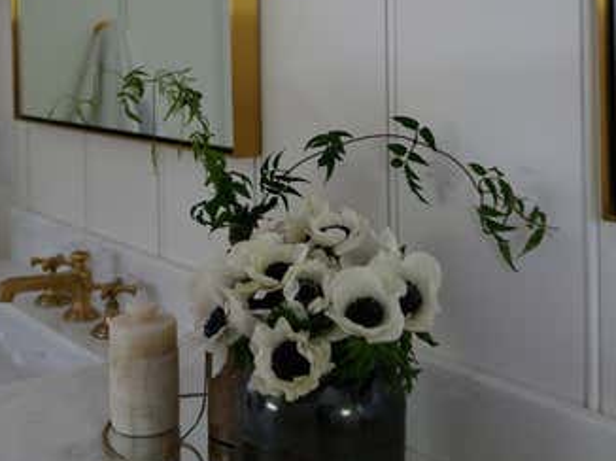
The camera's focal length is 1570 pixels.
- What's your best estimate of how long the flower arrangement at <324, 254> is (m)?
- roughly 0.37m
- What's the camera's distance to the flower arrangement at <324, 254> (m)?
- roughly 1.37m
